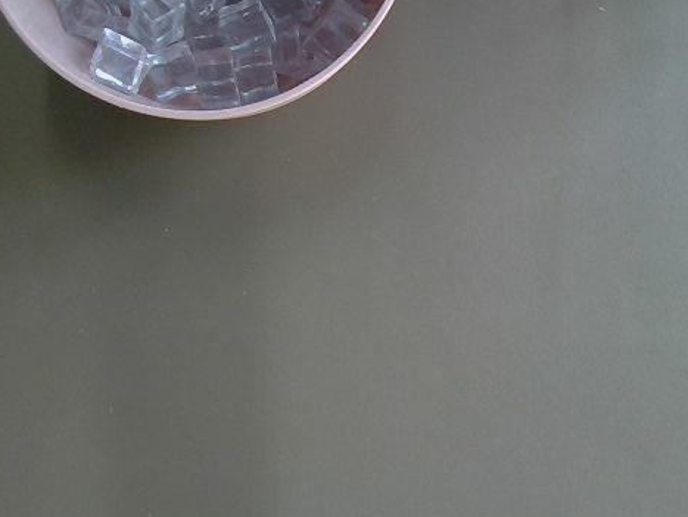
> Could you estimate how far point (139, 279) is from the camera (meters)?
Close to 0.401 m.
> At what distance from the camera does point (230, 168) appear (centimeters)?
That's 40.0 cm.
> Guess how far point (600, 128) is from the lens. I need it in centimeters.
Roughly 39.9 cm from the viewpoint.
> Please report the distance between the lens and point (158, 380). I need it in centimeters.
It's roughly 40.1 cm from the lens.
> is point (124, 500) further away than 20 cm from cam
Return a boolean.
true
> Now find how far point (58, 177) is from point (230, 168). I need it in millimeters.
About 100 mm, straight-line.
